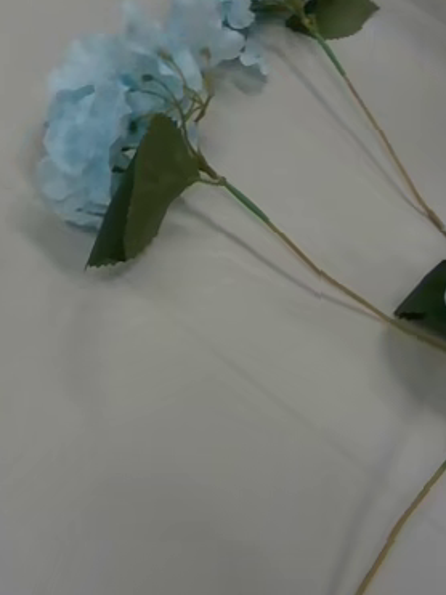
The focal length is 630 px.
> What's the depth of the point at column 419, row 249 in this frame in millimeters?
435mm
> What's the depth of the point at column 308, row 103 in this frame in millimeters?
472mm
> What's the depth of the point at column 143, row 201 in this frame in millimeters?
320mm
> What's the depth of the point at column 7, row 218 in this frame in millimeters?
350mm
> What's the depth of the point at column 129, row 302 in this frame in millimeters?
350mm
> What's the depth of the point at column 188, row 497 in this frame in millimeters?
313mm
